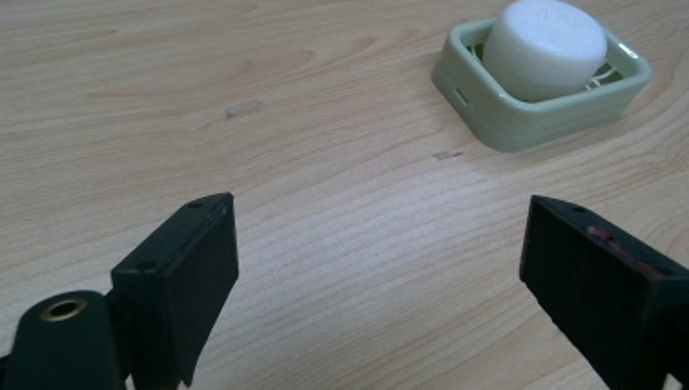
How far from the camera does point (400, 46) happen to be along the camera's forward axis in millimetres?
288

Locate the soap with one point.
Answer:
(544, 48)

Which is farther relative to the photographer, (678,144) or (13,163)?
(678,144)

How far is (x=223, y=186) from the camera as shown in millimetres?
205

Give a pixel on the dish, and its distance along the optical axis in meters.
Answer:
(491,121), 0.233 meters

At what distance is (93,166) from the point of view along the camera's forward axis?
20.2cm

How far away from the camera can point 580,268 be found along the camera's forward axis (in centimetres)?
7.8

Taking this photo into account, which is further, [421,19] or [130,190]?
[421,19]

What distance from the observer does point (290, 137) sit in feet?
0.750

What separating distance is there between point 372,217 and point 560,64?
0.443 ft

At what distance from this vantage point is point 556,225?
0.084 m

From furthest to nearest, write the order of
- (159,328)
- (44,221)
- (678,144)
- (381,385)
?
(678,144), (44,221), (381,385), (159,328)

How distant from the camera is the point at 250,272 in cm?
18.2

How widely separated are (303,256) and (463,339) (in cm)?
8.2

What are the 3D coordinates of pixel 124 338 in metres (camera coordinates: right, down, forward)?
(-0.037, 0.024, 0.066)

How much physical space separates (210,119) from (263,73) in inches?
1.98

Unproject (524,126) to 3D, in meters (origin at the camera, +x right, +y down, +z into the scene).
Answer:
(0.103, -0.039, 0.227)

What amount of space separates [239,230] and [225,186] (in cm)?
2.7

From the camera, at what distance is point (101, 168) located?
20.2 cm
